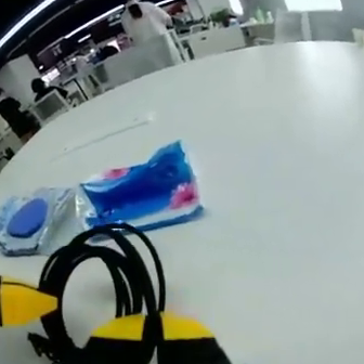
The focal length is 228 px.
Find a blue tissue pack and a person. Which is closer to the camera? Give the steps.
Blue tissue pack: pixel (141, 186), depth ≈ 23.8 cm
Person: pixel (146, 26), depth ≈ 178.7 cm
Compare the depths: 23.8 < 178.7
Answer: blue tissue pack
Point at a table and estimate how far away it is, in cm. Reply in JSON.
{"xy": [337, 167], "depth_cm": 16.5}
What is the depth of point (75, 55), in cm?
286.2
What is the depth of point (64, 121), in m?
0.85
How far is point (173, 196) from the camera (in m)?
0.23
